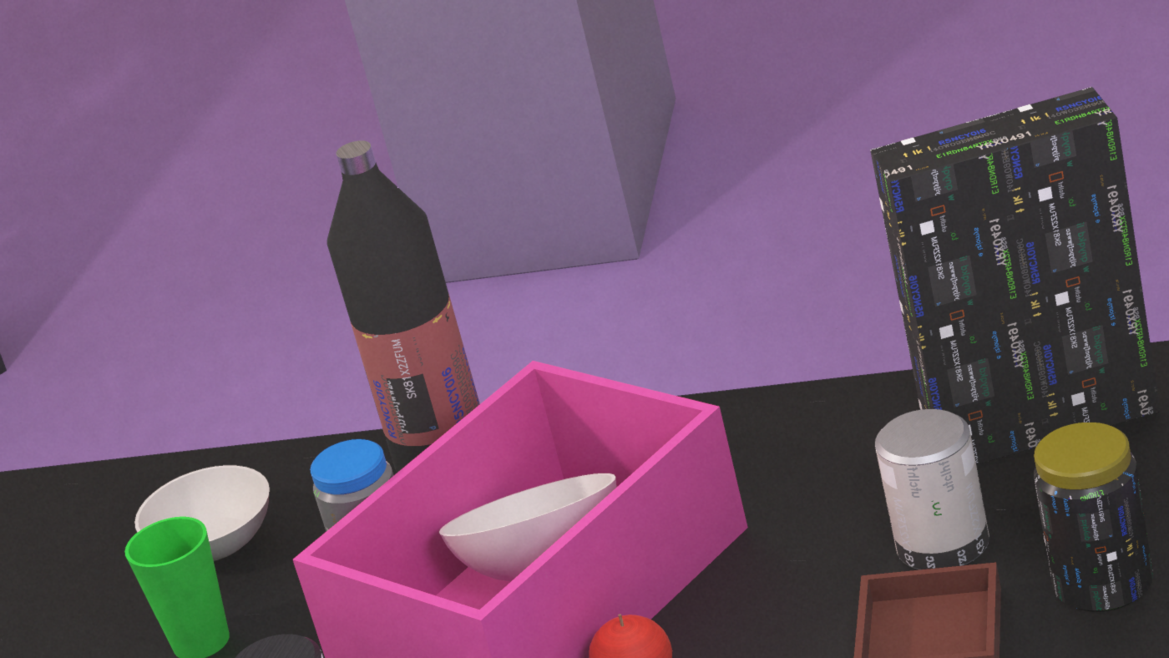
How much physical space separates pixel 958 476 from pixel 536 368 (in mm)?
396

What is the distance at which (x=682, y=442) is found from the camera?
2372mm

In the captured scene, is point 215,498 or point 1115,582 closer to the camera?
point 1115,582

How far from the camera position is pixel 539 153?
4068 mm

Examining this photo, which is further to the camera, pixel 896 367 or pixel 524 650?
pixel 896 367

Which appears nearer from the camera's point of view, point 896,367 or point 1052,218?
point 1052,218

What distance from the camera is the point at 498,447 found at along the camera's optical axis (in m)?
2.498

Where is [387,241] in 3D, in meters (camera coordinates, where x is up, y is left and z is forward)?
(0.073, 0.164, 2.507)

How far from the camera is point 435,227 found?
4.153 metres

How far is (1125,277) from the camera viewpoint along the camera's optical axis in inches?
94.70

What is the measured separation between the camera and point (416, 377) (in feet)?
8.426

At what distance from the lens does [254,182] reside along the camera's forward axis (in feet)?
15.129

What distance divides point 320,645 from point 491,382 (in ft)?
4.945

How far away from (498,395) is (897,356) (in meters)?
1.373

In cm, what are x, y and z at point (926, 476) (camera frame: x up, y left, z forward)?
(-11.3, -26.2, 230.0)

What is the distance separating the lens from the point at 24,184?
15.703 feet

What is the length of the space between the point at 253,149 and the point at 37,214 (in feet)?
1.148

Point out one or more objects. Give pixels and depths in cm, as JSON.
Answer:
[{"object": "can", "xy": [932, 489], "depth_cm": 230.6}, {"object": "box", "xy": [1019, 271], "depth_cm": 238.5}]
